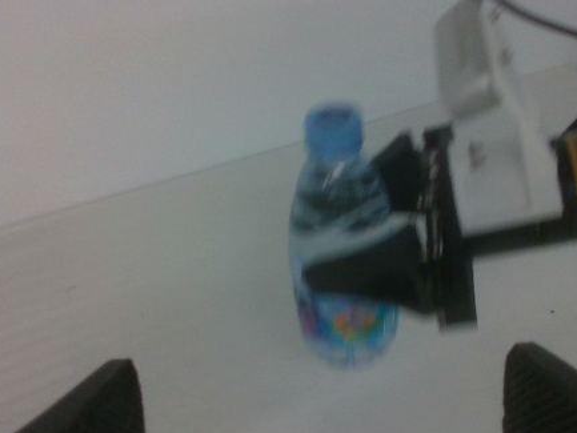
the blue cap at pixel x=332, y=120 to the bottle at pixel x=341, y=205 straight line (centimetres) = 4.8
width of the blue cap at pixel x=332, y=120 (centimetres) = 3.1
